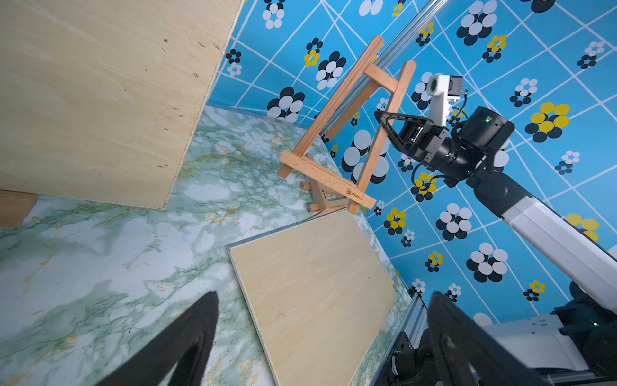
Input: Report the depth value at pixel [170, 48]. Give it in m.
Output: 0.23 m
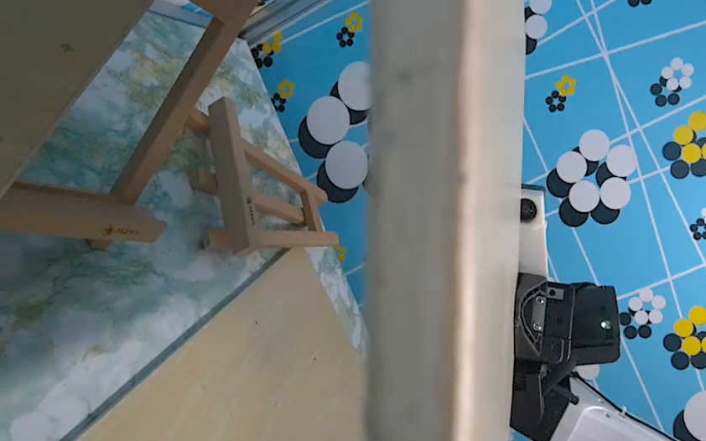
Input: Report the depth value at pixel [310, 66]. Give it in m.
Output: 0.96 m
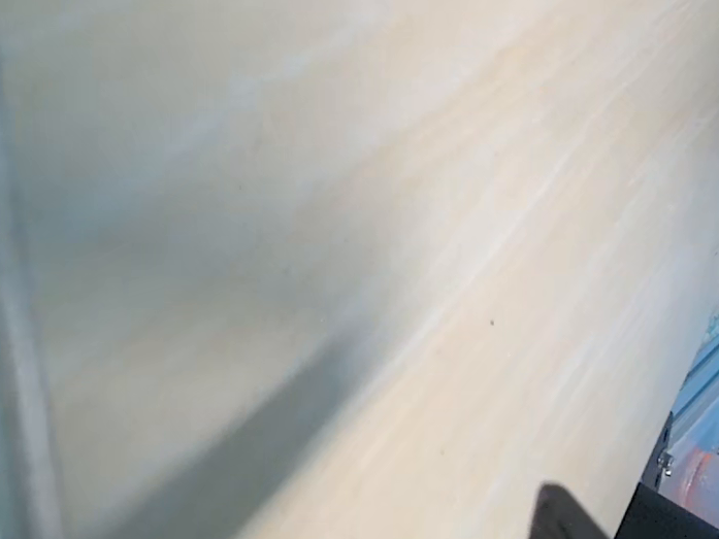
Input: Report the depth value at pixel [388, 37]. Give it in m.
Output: 0.10 m
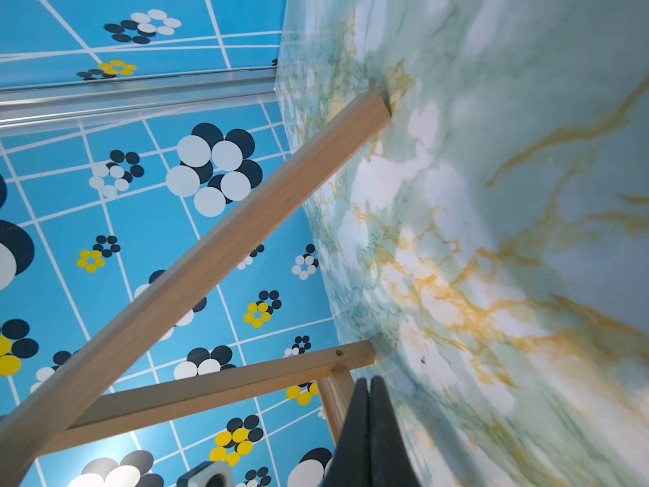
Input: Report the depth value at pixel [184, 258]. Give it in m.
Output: 0.13 m
